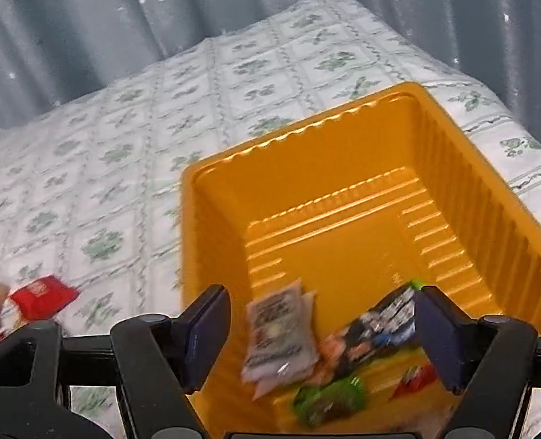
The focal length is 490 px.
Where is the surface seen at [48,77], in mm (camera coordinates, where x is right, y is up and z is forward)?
(-451, 272, 907)

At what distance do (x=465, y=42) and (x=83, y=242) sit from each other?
2.838 feet

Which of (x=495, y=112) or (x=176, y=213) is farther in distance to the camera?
(x=176, y=213)

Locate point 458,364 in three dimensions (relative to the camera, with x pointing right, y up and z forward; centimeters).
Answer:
(3.9, -3.1, 9.8)

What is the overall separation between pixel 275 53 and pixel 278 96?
13.1 centimetres

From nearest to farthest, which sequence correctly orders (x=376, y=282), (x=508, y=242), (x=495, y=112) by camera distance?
(x=508, y=242) < (x=376, y=282) < (x=495, y=112)

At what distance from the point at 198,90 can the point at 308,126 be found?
0.319m

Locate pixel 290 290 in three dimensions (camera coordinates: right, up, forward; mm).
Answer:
(13, -50, 345)

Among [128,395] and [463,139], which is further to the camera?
[463,139]

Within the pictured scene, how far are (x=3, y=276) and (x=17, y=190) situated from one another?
188 mm

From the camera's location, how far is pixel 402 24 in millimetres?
960

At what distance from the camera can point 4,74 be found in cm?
85.8

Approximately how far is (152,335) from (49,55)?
3.172 feet

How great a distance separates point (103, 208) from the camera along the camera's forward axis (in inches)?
21.68

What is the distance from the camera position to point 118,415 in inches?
13.57

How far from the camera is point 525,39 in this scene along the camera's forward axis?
0.930 m

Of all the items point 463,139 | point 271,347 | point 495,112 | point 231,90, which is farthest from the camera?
point 231,90

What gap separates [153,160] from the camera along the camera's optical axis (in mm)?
588

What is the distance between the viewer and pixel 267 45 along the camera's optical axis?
721 millimetres

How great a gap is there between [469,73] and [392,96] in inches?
28.65

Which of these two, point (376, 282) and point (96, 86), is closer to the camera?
point (376, 282)

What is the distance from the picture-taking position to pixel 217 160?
423 mm

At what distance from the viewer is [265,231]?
435 millimetres
